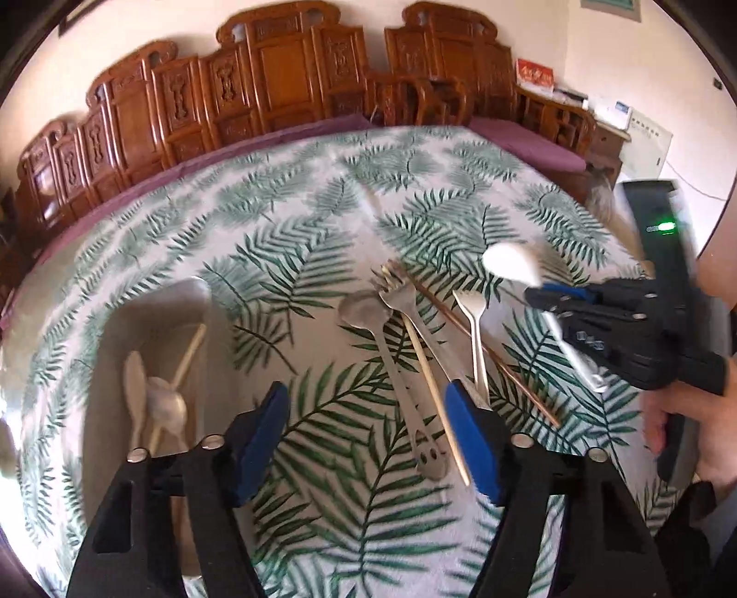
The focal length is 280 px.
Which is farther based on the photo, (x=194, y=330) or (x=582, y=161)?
(x=582, y=161)

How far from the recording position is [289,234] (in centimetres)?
30.2

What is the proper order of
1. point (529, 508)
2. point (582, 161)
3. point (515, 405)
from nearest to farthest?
point (529, 508), point (515, 405), point (582, 161)

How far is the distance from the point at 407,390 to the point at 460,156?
44.8 centimetres

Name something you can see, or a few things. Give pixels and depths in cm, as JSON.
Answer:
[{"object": "metal spoon", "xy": [366, 311], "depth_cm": 23.0}, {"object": "white fork", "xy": [472, 313], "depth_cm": 20.3}, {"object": "metal tray", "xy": [152, 322], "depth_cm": 20.5}, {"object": "metal fork", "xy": [396, 295], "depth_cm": 23.2}, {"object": "white spoon", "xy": [134, 391], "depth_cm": 17.0}]

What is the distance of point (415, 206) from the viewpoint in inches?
12.94

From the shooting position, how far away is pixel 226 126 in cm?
87.4

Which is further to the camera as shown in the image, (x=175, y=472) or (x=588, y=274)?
(x=588, y=274)

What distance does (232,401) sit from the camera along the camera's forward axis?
0.174 metres

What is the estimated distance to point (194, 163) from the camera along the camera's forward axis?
83.9cm

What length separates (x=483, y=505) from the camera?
13.6 cm

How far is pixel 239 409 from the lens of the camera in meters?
0.183

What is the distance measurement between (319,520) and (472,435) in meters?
0.118

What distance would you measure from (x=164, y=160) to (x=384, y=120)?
3.089 feet

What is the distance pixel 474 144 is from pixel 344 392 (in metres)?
0.568

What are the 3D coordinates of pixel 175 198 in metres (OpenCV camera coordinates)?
(-0.365, -0.219, 0.414)

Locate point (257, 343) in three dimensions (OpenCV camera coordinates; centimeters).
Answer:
(-9.0, 2.5, 21.7)

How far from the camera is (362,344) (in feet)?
0.702
